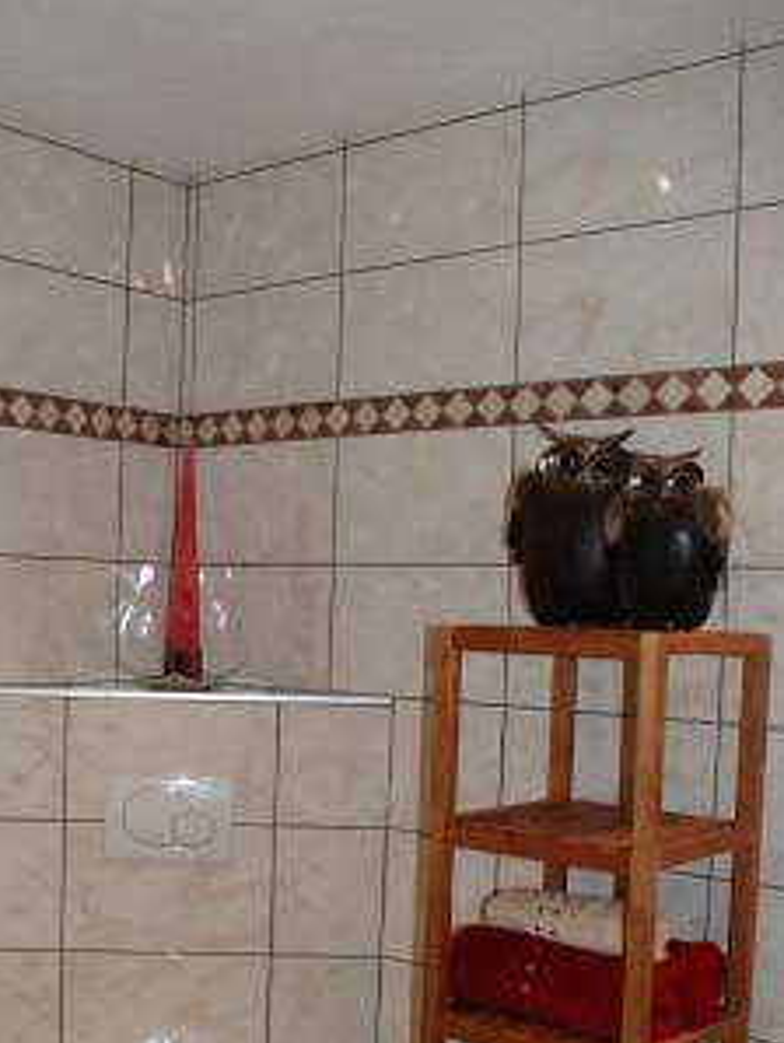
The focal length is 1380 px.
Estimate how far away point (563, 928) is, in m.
2.162
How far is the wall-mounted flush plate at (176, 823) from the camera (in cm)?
275.2
